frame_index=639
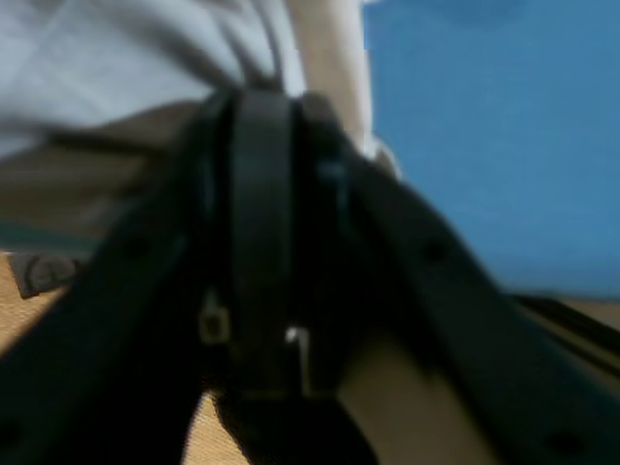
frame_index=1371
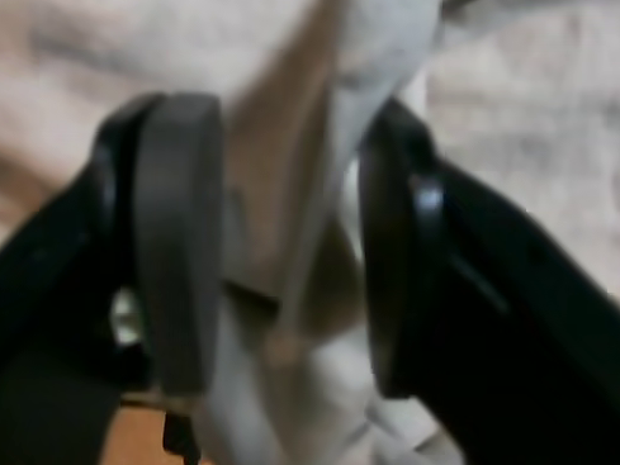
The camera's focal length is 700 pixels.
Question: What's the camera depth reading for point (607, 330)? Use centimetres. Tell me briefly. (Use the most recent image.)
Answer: Estimated at 6.7 centimetres.

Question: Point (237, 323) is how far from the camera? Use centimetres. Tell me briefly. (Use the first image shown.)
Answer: Depth: 9.8 centimetres.

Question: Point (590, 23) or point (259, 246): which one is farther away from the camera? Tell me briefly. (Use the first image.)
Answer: Point (590, 23), I'd say.

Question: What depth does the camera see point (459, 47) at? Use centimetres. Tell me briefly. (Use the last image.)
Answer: Close to 11.1 centimetres.

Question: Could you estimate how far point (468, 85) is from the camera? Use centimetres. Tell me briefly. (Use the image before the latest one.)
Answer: Approximately 20.0 centimetres.

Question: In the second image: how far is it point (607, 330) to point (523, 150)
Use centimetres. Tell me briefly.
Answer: Around 5.0 centimetres, point to point.

